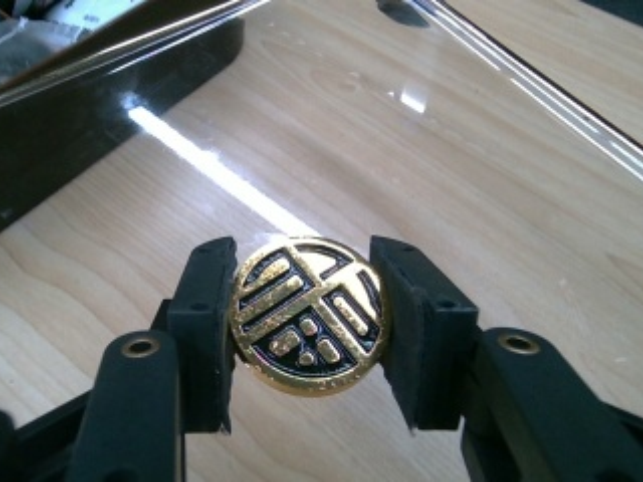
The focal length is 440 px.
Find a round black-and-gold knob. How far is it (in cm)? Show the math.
Position in the image: (308, 306)
Endpoints: (287, 240), (329, 393)
Span in pixels = √((329 − 287)² + (393 − 240)²) = 159 px
Physical span ≈ 3.2 cm
Distance from the camera = focal length × physical span ÷ span in pixels = 440 × 3.2 ÷ 159 = 8.9 cm
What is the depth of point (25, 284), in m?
0.19
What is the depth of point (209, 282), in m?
0.08
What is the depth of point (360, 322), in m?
0.09
